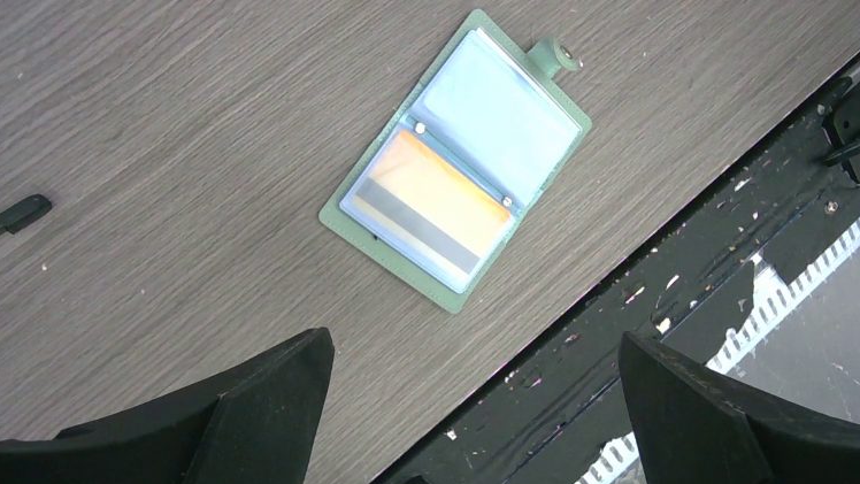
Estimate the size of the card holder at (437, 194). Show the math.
Real size ≈ 17.5 cm
Edge pixels: (385, 266), (548, 39)
Apparent size = √((548 - 385)² + (266 - 39)²) = 279 px
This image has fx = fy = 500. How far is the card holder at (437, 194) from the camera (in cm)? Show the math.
Depth = focal length · real size / apparent size = 500 · 17.5 / 279 = 31.4 cm
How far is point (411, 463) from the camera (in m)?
0.33
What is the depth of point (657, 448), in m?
0.12
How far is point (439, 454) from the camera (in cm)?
33.7
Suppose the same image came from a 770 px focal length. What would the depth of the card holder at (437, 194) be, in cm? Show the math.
Depth = focal length · real size / apparent size = 770 · 17.5 / 279 = 48.3 cm
